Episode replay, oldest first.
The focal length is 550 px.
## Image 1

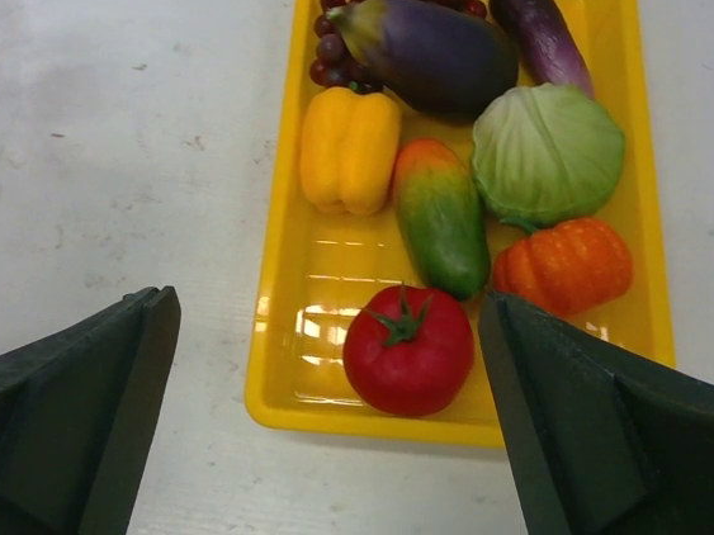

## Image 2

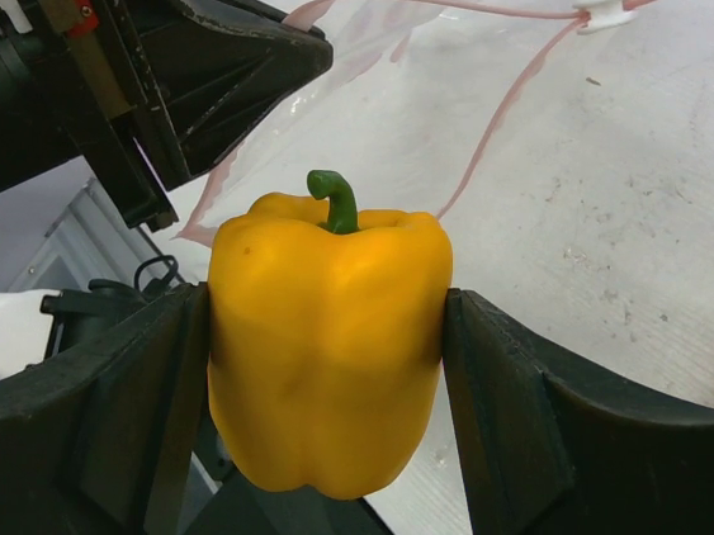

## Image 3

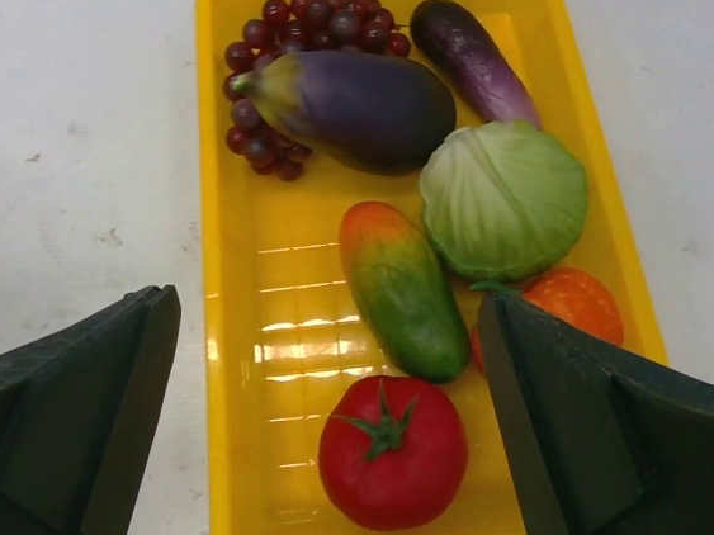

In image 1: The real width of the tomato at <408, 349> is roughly 77 millimetres.
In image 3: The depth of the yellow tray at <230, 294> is 325 millimetres.
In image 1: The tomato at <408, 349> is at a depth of 317 millimetres.
